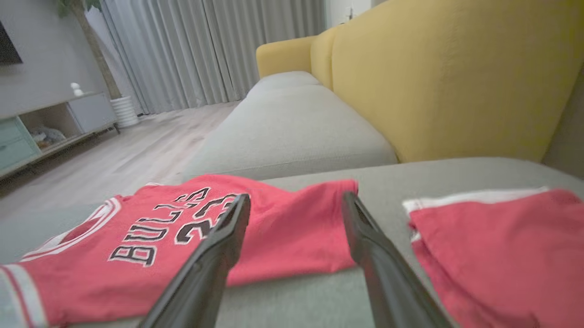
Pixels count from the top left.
**From where this photo was taken, how far away is the spot at column 88, row 59?**
2.54 m

**I'd like the distance from the camera to the spot at column 367, row 74.**
0.75 m

**Any idea how far the spot at column 460, row 29 is from the spot at column 129, row 37?**
4.02 m

**What's nearer the camera in this picture, the spot at column 460, row 29 or the spot at column 47, row 195?**
The spot at column 460, row 29

**Distance from camera: which is greater, the spot at column 348, row 285 or the spot at column 119, row 122?**
The spot at column 119, row 122

